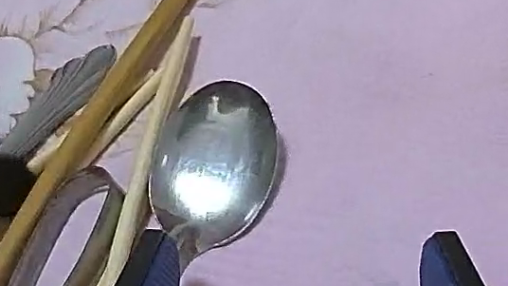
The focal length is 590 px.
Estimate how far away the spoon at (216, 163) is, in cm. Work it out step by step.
Actual size ≈ 3.7 cm
Edge pixels: (163, 126), (272, 203)
Size in pixels = √((272 - 163)² + (203 - 126)²) = 133 px
Depth = focal length · actual size / size in pixels = 590 · 3.7 / 133 = 16.4 cm
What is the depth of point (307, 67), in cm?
18.9
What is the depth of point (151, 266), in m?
0.11
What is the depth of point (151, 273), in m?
0.10
